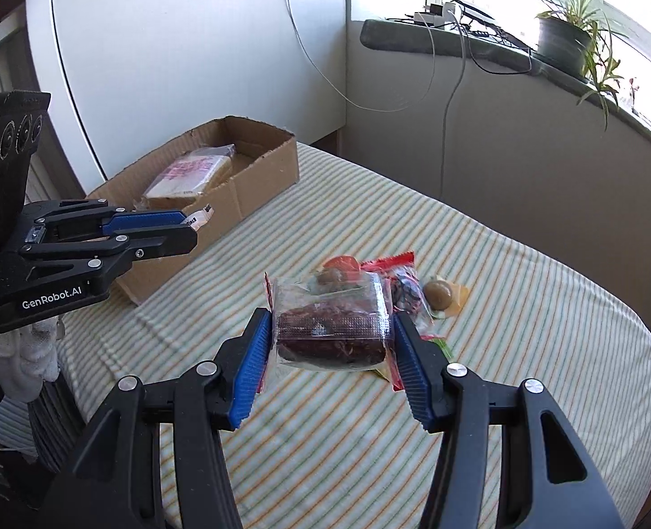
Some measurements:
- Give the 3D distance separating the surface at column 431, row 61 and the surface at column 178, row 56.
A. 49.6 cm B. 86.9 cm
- A. 49.6 cm
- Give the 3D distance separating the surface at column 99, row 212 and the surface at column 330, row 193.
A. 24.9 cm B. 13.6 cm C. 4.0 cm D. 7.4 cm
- A. 24.9 cm
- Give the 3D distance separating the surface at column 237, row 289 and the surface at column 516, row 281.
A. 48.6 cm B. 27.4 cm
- B. 27.4 cm
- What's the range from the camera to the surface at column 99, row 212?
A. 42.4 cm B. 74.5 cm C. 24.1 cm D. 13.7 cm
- D. 13.7 cm
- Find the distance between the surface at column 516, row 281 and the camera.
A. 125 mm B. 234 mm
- B. 234 mm
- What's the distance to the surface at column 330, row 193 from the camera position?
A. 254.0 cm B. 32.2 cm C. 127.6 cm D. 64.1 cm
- B. 32.2 cm
